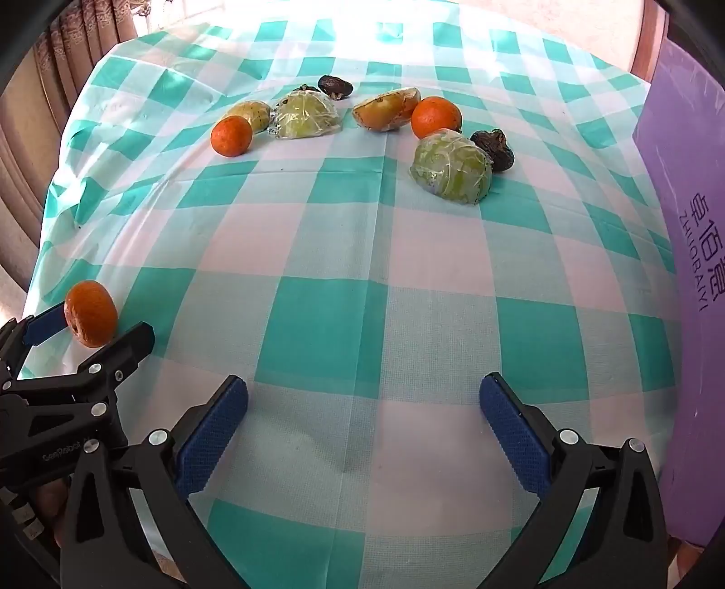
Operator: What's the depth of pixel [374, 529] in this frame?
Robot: 8.3 cm
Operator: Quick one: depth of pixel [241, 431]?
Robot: 10.3 cm
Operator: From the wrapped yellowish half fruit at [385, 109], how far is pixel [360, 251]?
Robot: 12.8 cm
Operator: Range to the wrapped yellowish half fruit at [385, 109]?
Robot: 18.1 cm
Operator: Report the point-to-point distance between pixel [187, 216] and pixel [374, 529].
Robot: 22.2 cm
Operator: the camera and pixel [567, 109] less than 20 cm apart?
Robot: No
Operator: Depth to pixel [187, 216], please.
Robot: 17.1 cm
